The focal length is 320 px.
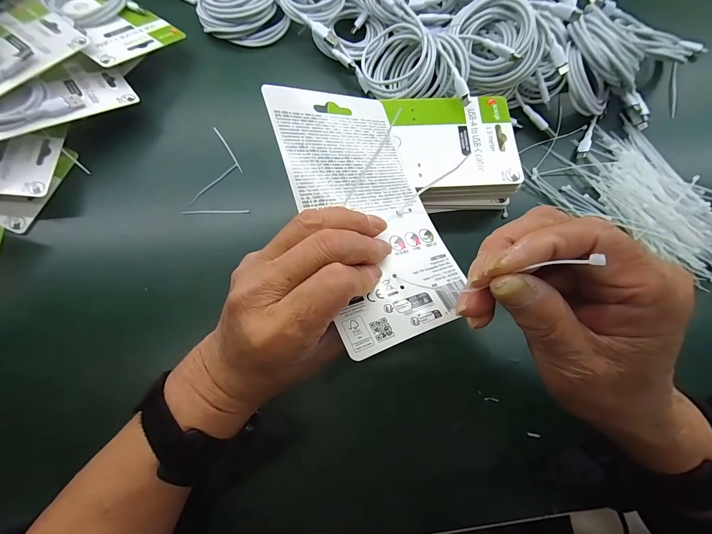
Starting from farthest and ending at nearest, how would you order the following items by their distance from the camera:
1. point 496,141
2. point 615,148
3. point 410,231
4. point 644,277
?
point 615,148 → point 496,141 → point 410,231 → point 644,277

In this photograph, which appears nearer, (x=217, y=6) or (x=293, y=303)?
(x=293, y=303)

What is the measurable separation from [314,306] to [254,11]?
0.394m

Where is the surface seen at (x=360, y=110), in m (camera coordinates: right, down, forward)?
(0.003, -0.116, 0.240)

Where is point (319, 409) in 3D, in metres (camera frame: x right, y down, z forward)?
(-0.035, 0.136, 0.306)

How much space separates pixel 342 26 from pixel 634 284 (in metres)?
0.405

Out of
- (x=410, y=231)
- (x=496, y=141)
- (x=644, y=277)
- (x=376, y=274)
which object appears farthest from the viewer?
(x=496, y=141)

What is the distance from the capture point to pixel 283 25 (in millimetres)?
378

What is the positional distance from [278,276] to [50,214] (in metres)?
0.329

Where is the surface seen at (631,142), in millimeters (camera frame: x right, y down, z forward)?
(297, -134, 348)

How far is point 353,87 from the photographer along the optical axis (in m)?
0.397

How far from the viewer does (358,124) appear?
0.771ft

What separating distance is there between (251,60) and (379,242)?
0.334 meters

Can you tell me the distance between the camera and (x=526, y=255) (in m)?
0.142

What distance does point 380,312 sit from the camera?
7.49 inches

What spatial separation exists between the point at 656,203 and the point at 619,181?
0.130 feet

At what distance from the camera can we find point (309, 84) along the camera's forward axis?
39.9 centimetres

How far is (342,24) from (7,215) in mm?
410

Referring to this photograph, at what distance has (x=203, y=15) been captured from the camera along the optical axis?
37.3cm

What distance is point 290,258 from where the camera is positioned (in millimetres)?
162

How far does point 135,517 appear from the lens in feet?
0.668

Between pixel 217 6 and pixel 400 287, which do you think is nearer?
pixel 400 287

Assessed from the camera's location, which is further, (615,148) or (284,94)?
(615,148)
